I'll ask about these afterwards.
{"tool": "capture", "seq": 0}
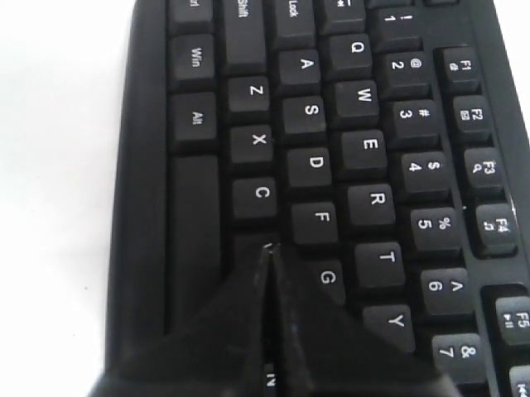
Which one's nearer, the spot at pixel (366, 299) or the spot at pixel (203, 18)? the spot at pixel (366, 299)
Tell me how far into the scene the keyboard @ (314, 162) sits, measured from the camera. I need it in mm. 138mm
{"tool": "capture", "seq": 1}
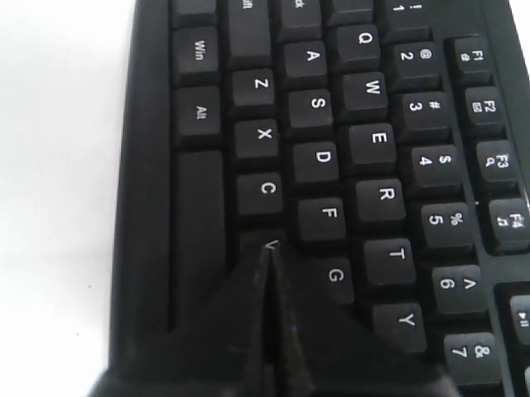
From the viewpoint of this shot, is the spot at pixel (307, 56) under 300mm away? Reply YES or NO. YES
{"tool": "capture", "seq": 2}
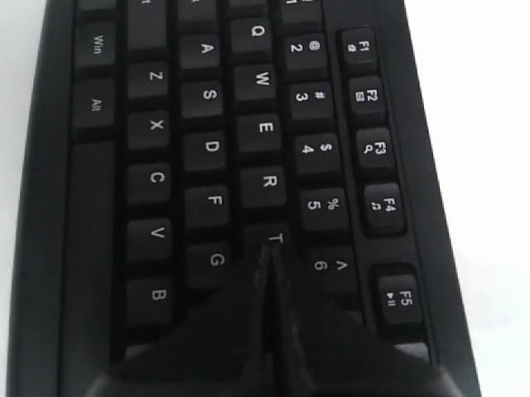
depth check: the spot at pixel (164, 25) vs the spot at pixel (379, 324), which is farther the spot at pixel (164, 25)
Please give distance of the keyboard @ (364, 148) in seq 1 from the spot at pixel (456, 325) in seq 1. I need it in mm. 59mm
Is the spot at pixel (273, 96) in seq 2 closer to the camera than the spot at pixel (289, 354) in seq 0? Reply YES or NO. NO
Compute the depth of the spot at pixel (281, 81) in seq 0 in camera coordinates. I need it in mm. 147mm
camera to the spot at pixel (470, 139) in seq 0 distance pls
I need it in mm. 140mm
